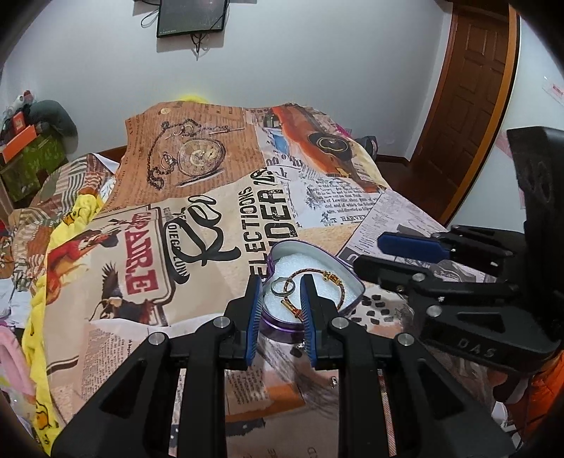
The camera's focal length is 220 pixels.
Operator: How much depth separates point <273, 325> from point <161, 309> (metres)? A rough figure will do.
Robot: 0.03 m
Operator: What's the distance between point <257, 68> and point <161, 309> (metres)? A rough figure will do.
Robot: 1.42 m
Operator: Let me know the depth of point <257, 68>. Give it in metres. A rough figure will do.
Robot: 1.10 m
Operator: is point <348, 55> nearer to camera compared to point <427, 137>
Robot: yes
